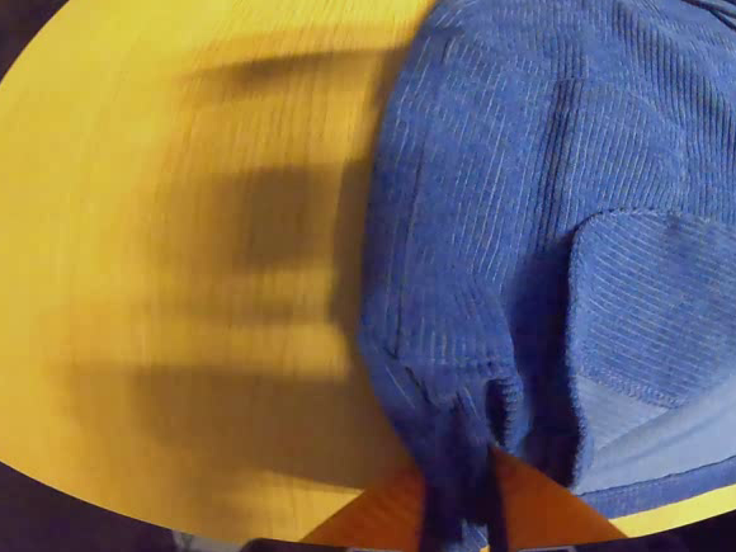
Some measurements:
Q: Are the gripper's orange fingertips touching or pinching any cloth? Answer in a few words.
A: Yes, they're at the cloth's edge
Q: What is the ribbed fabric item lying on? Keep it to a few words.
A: A yellow surface
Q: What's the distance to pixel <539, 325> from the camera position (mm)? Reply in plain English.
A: Looks like 141 millimeters.
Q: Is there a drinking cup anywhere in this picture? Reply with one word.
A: No
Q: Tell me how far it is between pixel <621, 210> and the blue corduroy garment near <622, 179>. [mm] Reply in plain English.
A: Estimated: 16 millimeters.
